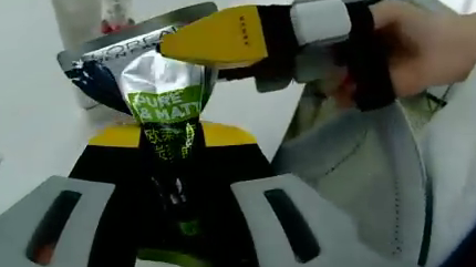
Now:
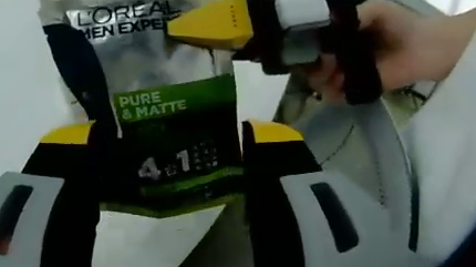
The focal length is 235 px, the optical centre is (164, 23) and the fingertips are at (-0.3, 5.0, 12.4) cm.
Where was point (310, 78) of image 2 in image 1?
[322, 83]
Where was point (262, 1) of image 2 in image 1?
[276, 10]
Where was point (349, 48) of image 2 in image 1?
[362, 53]
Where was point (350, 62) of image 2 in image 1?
[362, 68]
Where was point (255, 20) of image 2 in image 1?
[267, 32]
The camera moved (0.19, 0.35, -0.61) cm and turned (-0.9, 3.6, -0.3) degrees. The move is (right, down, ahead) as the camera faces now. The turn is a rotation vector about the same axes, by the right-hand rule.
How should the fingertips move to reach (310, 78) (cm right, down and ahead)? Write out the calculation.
In image 1: (322, 83)
Lens distortion: too large to triangulate
Estimated depth ≈ 16.2 cm
Right of the camera ≈ 12.0 cm
Down from the camera ≈ 4.5 cm
Offset = (right, down, depth) − fingertips = (12.0, 4.5, 16.2) − (-0.3, 5.0, 12.4) = (12.3, -0.5, 3.8) cm
If I closed now, would that point be between the fingertips? no
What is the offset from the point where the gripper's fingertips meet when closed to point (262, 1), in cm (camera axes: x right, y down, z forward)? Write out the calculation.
In image 1: (276, 10)
Lens distortion: too large to triangulate
Estimated depth ≈ 13.4 cm
Right of the camera ≈ 6.0 cm
Down from the camera ≈ -1.3 cm
Offset = (right, down, depth) − fingertips = (6.0, -1.3, 13.4) − (-0.3, 5.0, 12.4) = (6.3, -6.3, 1.0) cm
If I closed now, would that point be between the fingertips? no
